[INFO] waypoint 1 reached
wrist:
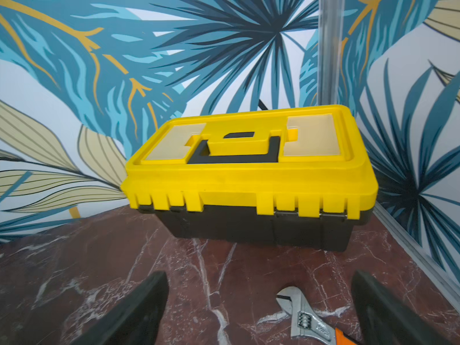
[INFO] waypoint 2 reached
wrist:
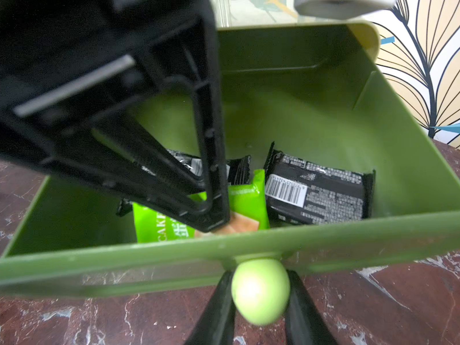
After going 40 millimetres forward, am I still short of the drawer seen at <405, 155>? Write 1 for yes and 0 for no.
1
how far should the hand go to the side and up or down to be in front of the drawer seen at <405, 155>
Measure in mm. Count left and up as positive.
(-92, 40)
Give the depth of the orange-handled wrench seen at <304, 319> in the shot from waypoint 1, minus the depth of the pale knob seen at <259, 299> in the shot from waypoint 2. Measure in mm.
196
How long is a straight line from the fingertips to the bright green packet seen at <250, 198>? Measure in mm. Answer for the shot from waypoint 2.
38
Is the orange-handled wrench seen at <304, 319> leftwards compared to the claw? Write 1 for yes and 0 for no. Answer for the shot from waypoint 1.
0
